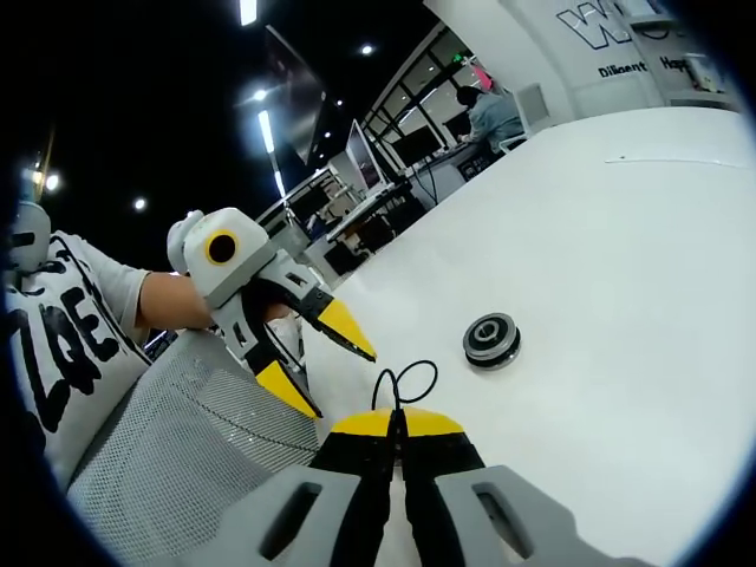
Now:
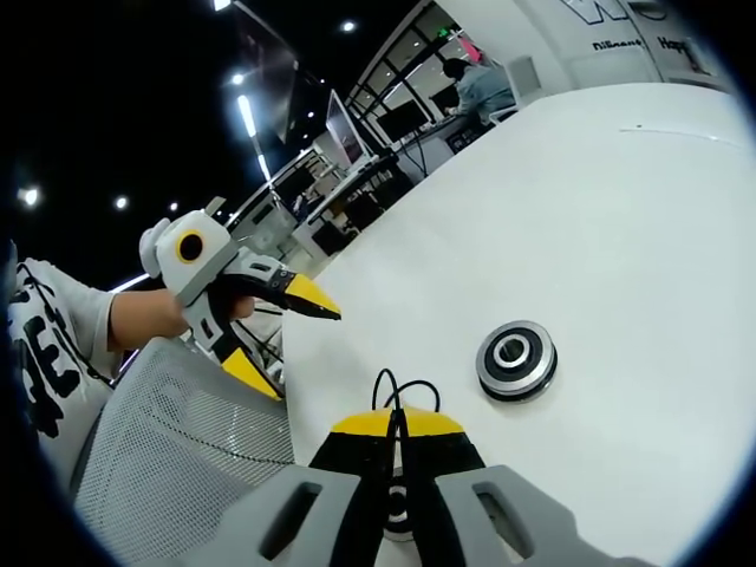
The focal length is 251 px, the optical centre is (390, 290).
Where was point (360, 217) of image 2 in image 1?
[375, 241]
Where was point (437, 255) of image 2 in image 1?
[442, 273]
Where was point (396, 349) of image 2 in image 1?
[406, 343]
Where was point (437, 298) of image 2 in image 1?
[440, 305]
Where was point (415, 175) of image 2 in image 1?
[426, 201]
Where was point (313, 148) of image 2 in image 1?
[328, 168]
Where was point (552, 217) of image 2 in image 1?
[535, 242]
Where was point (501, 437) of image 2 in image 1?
[483, 397]
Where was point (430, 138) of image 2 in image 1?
[443, 165]
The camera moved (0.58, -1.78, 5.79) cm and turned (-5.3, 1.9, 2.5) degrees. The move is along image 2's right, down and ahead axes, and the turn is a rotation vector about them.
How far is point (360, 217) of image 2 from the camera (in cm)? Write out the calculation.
Same point in image 1: (375, 241)
Lens distortion: small
Without the rotation = (375, 241) rotated by (5.3, -1.9, -2.5) degrees = (363, 217)
Parallax in x = 363 - 360 = 3 px, too small to triangulate
Estimated depth ≈ 332.7 cm
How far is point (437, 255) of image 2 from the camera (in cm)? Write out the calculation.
Same point in image 1: (442, 273)
Lens distortion: small
Without the rotation = (442, 273) rotated by (5.3, -1.9, -2.5) degrees = (433, 248)
Parallax in y = 248 - 255 = -7 px, too small to triangulate
Estimated depth ≈ 27.0 cm
